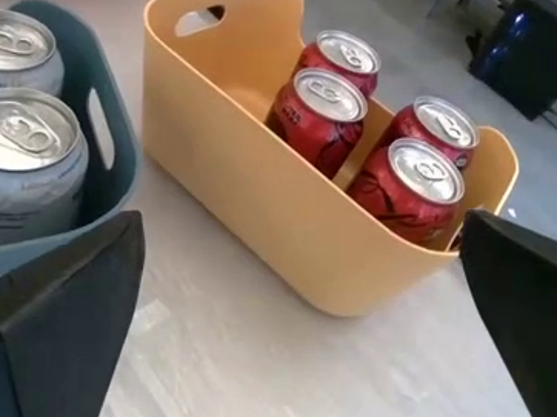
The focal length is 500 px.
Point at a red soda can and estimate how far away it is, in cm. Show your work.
Location: (339, 53)
Opposite edges: (305, 47), (378, 72)
Size in pixels = √((378 − 305)² + (72 − 47)²) = 77 px
True size ≈ 6.0 cm
Distance = focal length × true size / size in pixels = 500 × 6.0 / 77 = 39.0 cm
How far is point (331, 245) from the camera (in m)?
0.316
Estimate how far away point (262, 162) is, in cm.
31.9
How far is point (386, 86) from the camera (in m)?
2.464
